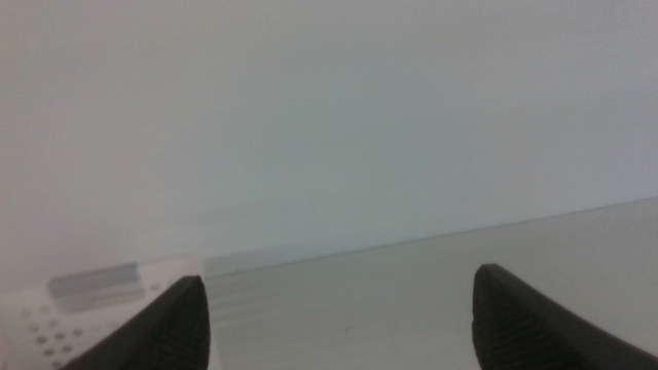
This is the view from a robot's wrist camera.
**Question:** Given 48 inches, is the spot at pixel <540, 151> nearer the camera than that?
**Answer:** yes

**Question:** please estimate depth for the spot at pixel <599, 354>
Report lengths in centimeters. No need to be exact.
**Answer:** around 8 centimeters

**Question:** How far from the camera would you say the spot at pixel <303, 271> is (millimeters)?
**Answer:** around 588 millimeters

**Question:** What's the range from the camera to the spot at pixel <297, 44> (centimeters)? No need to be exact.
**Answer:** around 45 centimeters

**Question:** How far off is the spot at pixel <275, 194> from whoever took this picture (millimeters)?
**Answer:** around 540 millimeters

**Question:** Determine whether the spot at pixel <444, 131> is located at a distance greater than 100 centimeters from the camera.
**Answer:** no

